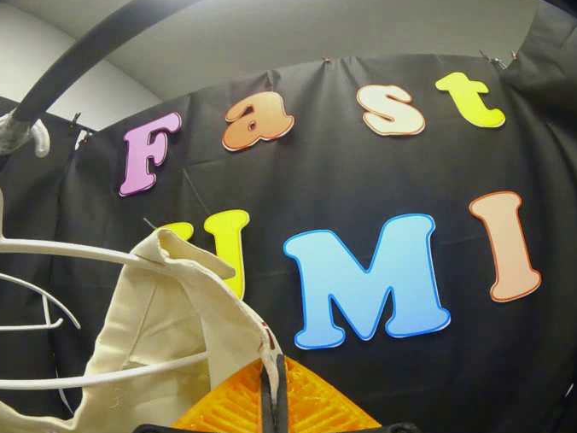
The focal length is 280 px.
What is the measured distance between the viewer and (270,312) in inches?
23.04

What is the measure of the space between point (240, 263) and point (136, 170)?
54.2 centimetres

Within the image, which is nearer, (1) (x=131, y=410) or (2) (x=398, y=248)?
(1) (x=131, y=410)

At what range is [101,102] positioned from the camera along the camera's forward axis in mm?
1910

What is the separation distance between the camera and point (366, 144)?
0.666 m

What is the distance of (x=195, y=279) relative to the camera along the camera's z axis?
13.6cm

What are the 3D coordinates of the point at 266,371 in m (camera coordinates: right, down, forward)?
(-0.010, 0.083, 0.111)

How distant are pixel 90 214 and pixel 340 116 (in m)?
0.901

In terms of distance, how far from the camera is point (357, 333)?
528 mm

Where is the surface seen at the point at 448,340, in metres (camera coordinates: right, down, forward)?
(0.365, 0.301, 0.478)

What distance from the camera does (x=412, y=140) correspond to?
64.3cm

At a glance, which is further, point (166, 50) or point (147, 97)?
point (147, 97)

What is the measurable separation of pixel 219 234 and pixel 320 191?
27.7 cm

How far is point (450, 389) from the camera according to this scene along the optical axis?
1.436 feet

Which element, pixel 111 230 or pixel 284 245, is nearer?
pixel 284 245

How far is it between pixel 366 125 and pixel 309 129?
0.156m

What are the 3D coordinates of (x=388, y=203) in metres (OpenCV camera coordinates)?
(0.231, -0.037, 0.602)

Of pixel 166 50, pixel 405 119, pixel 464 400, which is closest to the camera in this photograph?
pixel 464 400

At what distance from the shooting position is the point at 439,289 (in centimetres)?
51.5

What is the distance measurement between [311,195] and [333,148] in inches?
6.23

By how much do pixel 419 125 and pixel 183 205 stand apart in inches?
27.55

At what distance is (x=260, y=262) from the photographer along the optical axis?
626 millimetres

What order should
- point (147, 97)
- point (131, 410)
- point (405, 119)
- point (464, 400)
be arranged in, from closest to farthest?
point (131, 410) → point (464, 400) → point (405, 119) → point (147, 97)
